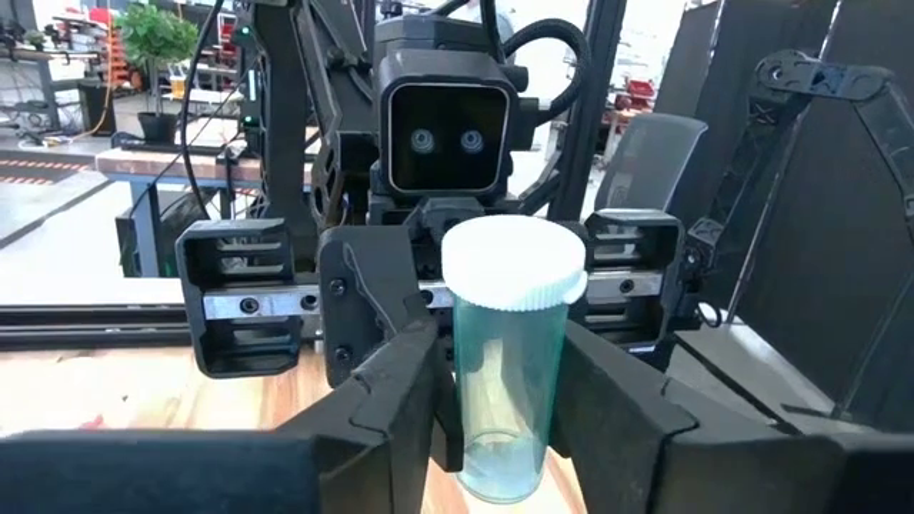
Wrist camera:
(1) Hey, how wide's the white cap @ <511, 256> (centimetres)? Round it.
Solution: Approximately 3 centimetres.
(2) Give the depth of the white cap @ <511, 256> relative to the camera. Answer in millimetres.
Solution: I'd say 92 millimetres.
